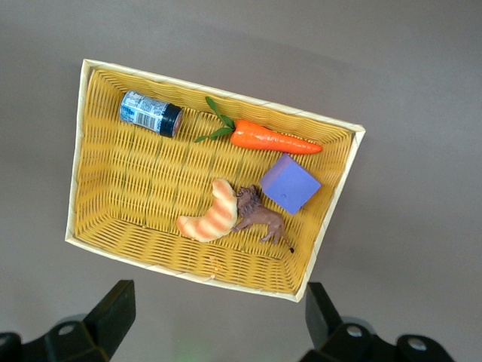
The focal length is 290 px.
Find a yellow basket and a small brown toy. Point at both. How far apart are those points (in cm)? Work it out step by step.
Yellow basket: at (138, 179), depth ≈ 48.4 cm
Small brown toy: at (251, 210), depth ≈ 46.3 cm
Gap across the image ≈ 19.5 cm
Depth gap = 48.4 - 46.3 = 2.1 cm
Straight-line distance = √(gap across the image² + depth gap²) = √(19.5² + 2.1²) = 19.6 cm
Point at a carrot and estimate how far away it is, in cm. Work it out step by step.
Position in the image: (248, 135)
Edges: (225, 125), (322, 148)
Size in the image = √((322 - 225)² + (148 - 125)²) = 100 px
True size ≈ 15.2 cm
Distance from the camera = focal length · true size / size in the image = 290 · 15.2 / 100 = 44.1 cm
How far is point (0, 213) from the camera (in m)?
0.508
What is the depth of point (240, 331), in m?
0.559
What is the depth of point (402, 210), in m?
0.489
